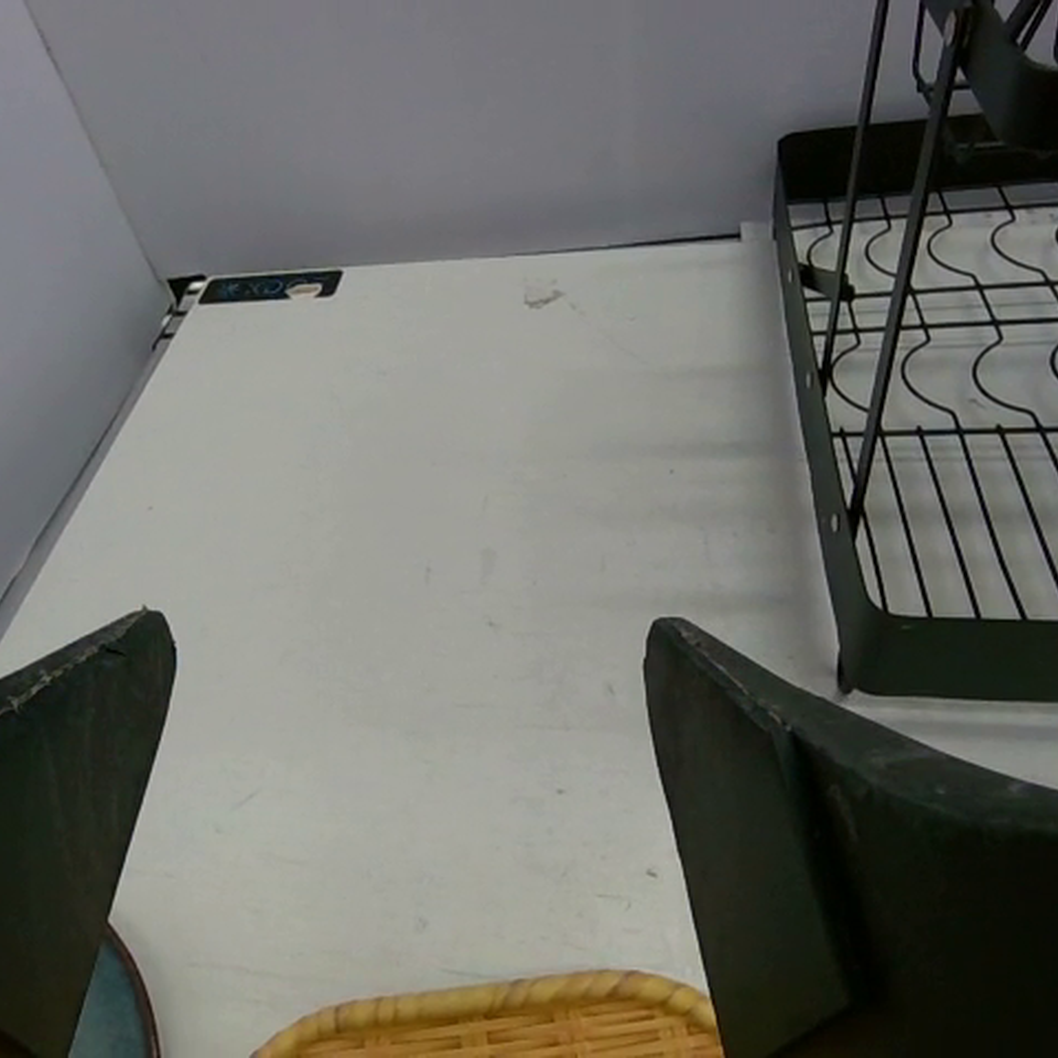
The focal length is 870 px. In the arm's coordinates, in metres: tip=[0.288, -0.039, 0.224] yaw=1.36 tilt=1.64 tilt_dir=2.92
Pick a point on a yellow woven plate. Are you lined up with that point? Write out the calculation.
Yellow woven plate: at (576, 1015)
Spot straight below the gripper: (505, 977)
Error right in the picture ≈ 0.022 m
Error up in the picture ≈ -0.012 m
Picture right, in the arm's axes = (cos(yaw), sin(yaw)) = (cos(1.36), sin(1.36)) = (0.209, 0.978)
Picture up, in the arm's axes = (-sin(yaw), cos(yaw)) = (-0.978, 0.209)
Move = error right × picture right + error up × picture up = 0.022 × (0.209, 0.978) + (-0.012) × (-0.978, 0.209) = (0.016, 0.019) m
Goal = tip + move = (0.288, -0.039) + (0.016, 0.019) = (0.304, -0.020) m
Distance to move = √(0.016² + 0.019²) = 0.025 m
Lined up (within 0.02 m)? 0.025 ≥ 0.02, so no
